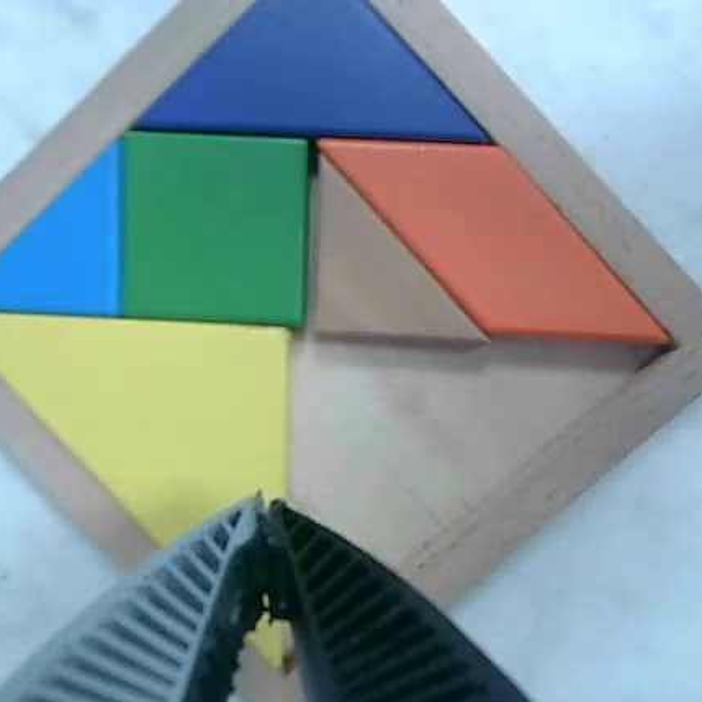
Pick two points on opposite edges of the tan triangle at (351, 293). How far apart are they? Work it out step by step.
Real span ~ 2.3 cm
Endpoints: (315, 327), (405, 246)
Apparent span = sqrt((405 - 315)**2 + (327 - 246)**2) = 121 px
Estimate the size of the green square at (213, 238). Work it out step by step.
Real span ~ 3.4 cm
Endpoints: (210, 319), (218, 136)
Apparent span = sqrt((218 - 210)**2 + (319 - 136)**2) = 183 px
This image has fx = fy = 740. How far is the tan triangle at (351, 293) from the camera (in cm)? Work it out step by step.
Depth = focal length * real span / apparent span = 740 * 2.3 / 121 = 14.1 cm
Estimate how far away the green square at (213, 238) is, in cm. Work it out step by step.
Depth = focal length * real span / apparent span = 740 * 3.4 / 183 = 13.7 cm
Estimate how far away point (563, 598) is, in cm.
15.5
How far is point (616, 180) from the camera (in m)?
0.149
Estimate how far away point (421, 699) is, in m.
0.085
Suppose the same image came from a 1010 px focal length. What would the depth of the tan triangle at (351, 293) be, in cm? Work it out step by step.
Depth = focal length * real span / apparent span = 1010 * 2.3 / 121 = 19.2 cm
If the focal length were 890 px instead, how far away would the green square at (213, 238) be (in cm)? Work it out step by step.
Depth = focal length * real span / apparent span = 890 * 3.4 / 183 = 16.5 cm
